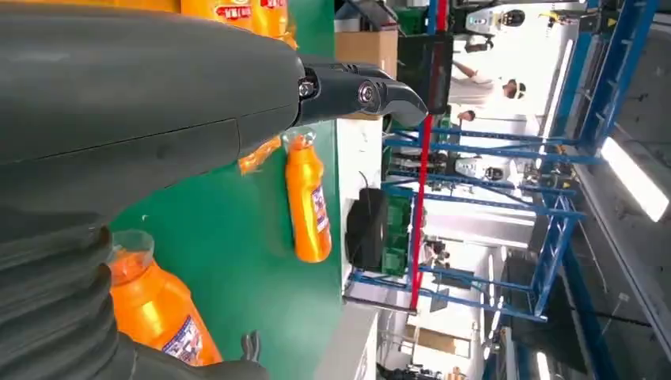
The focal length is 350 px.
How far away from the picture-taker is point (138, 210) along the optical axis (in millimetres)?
400

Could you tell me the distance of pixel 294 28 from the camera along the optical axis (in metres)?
0.673
